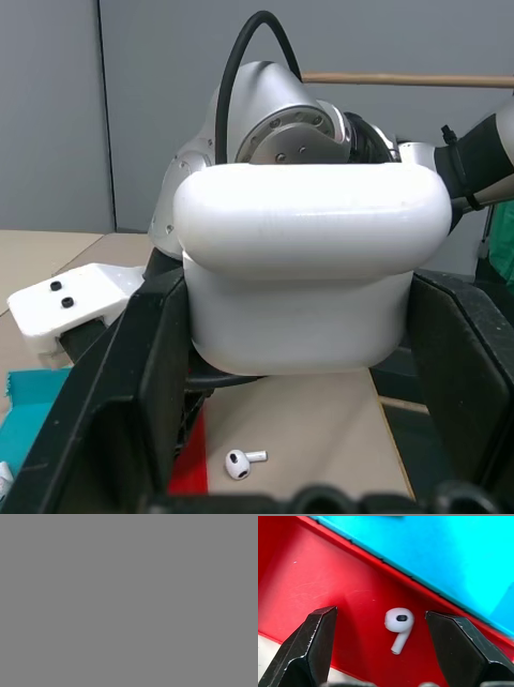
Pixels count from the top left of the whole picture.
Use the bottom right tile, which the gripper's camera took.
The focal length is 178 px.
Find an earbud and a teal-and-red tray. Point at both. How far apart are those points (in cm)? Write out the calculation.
Earbud: at (399, 627), depth ≈ 10.5 cm
Teal-and-red tray: at (294, 576), depth ≈ 10.4 cm
Gap in the image plane ≈ 6.9 cm
Depth gap = 10.5 − 10.4 = 0.1 cm
Distance = √(gap in the image plane² + depth gap²) = √(6.9² + 0.1²) = 6.9 cm
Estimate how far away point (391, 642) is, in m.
0.114
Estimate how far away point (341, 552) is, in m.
0.106
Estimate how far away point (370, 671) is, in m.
0.114
